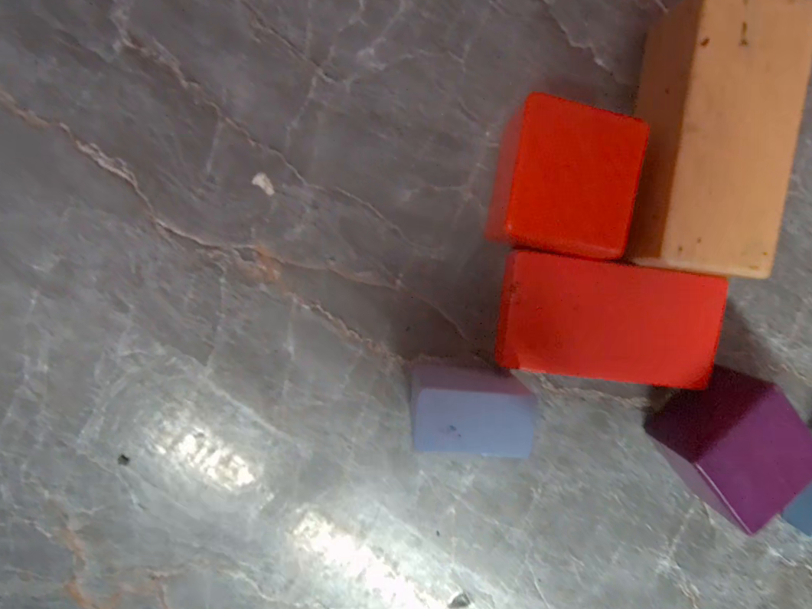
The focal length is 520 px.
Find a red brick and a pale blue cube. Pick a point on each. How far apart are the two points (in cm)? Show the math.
Red brick: pixel (609, 320), depth ≈ 13.6 cm
Pale blue cube: pixel (476, 422), depth ≈ 12.1 cm
Difference across the image ≈ 4.2 cm
Depth difference = 13.6 - 12.1 = 1.5 cm
Distance = sqrt(difference across the image^2 + depth difference^2) = sqrt(4.2^2 + 1.5^2) = 4.5 cm
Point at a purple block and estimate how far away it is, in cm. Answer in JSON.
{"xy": [736, 446], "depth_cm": 13.3}
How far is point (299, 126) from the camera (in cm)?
13.3
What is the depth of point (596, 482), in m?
0.161
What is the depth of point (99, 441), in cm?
13.9
